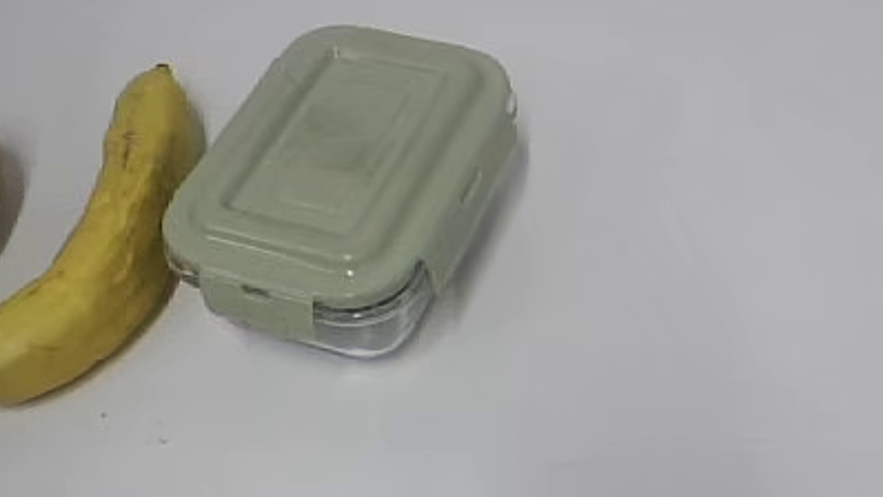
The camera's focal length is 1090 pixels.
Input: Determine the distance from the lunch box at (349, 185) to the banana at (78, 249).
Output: The segment joining the lunch box and the banana has a length of 11.0 cm.
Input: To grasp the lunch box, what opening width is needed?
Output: The true width of the lunch box is 10.8 cm.
